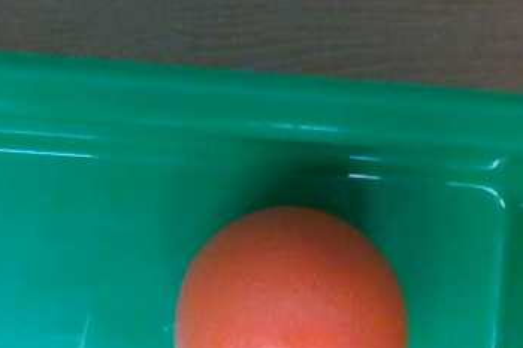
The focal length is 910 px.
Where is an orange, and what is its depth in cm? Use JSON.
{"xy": [292, 323], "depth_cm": 25.2}
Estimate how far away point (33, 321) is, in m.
0.315
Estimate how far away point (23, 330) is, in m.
0.315
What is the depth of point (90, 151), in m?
0.311
